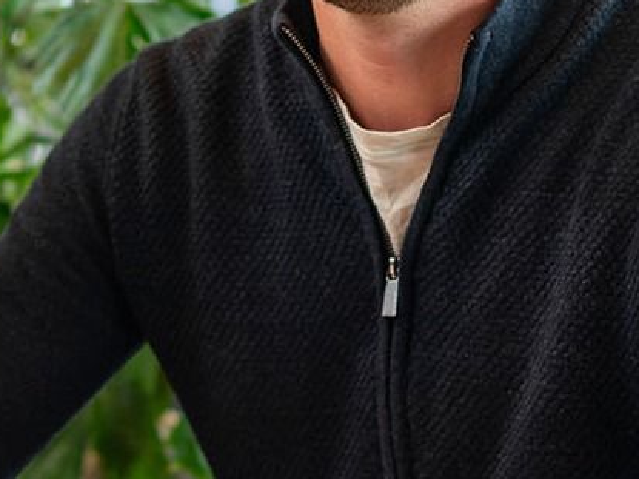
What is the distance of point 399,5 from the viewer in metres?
1.59

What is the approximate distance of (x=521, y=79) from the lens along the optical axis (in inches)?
61.4

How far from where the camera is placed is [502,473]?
1.54 m

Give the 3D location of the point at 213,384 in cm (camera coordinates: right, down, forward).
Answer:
(-7, 10, 167)

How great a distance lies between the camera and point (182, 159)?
1.67m

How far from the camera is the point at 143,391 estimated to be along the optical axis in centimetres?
264

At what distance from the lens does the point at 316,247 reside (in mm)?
1619

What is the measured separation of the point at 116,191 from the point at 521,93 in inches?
11.6

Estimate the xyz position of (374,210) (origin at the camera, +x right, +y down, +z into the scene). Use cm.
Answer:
(3, -2, 160)

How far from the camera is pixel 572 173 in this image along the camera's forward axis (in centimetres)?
152

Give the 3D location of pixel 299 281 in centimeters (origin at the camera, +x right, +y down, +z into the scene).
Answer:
(-1, 3, 162)

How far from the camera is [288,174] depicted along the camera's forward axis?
1.63 metres

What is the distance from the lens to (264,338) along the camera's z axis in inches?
64.6

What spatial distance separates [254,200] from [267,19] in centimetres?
13
